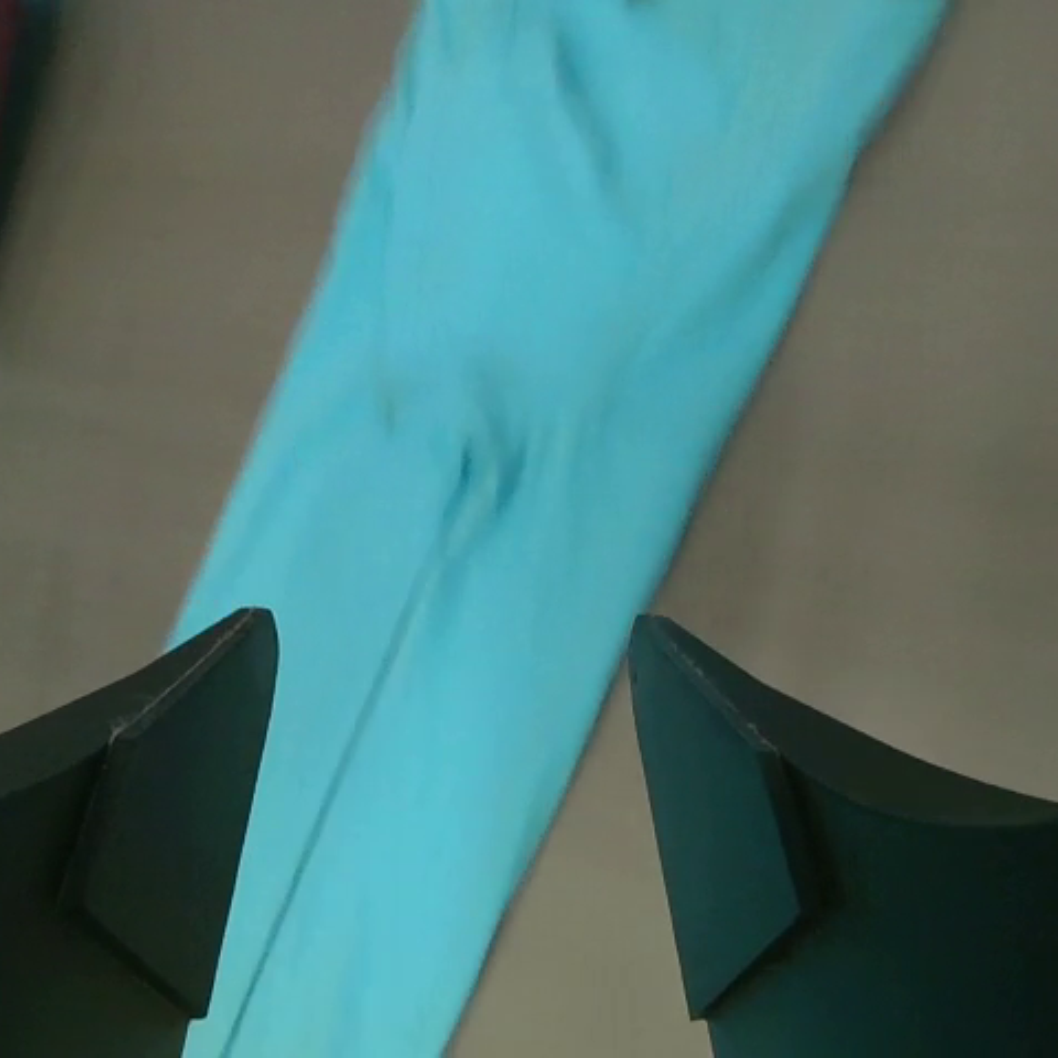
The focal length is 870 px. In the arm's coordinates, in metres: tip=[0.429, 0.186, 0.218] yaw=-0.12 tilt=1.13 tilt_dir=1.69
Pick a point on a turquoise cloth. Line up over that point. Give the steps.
Turquoise cloth: pixel (600, 186)
Where the gripper would land: (697, 668)
Offset right in the picture ≈ -0.026 m
Offset up in the picture ≈ 0.200 m
Picture right, in the arm's axes = (cos(yaw), sin(yaw)) = (cos(-0.12), sin(-0.12)) = (0.993, -0.120)
Picture up, in the arm's axes = (-sin(yaw), cos(yaw)) = (0.120, 0.993)
Move = offset right × picture right + offset up × picture up = -0.026 × (0.993, -0.120) + 0.200 × (0.120, 0.993) = (-0.002, 0.202) m
Goal = tip + move = (0.429, 0.186) + (-0.002, 0.202) = (0.427, 0.388) m
Length of the move = √((-0.002)² + 0.202²) = 0.202 m
Lined up already (within 0.02 m)? 0.202 ≥ 0.02, so no
